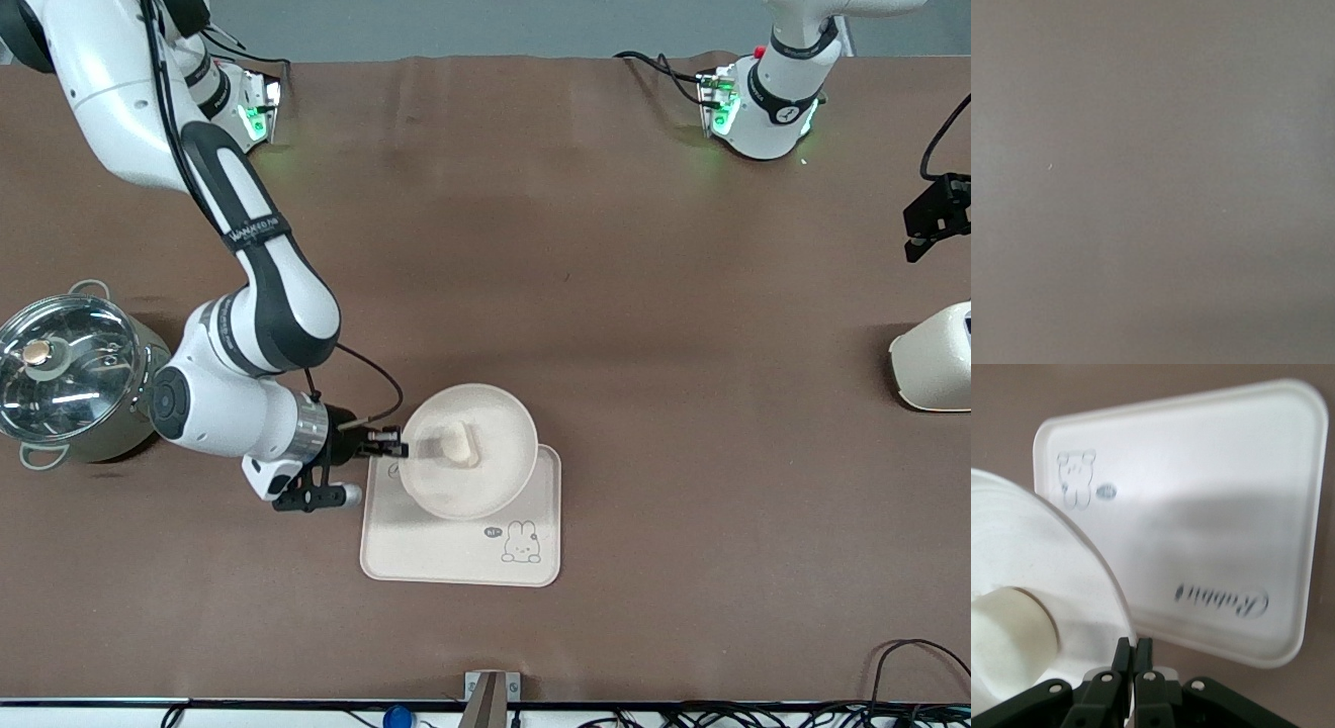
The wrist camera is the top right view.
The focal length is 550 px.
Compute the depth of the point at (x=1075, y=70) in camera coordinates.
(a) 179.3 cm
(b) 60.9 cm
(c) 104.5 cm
(b)
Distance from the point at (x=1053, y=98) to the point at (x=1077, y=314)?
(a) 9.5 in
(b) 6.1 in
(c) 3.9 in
(a)
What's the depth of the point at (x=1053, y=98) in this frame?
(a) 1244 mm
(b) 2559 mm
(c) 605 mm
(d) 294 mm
(c)
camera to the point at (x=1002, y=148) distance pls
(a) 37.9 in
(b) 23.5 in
(b)
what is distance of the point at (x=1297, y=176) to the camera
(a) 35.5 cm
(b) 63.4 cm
(b)
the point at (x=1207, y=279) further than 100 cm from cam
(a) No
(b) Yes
(a)
